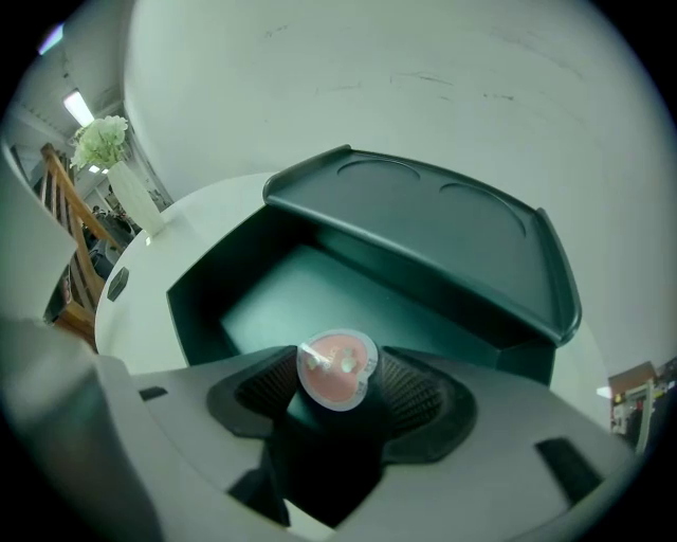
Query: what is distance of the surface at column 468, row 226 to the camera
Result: 8.7 cm
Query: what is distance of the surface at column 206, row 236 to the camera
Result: 22.5 cm
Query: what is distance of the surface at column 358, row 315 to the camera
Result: 12.6 cm
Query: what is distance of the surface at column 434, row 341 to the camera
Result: 10.6 cm
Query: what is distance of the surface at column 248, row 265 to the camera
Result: 14.7 cm
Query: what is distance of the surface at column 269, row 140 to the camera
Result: 30.8 cm
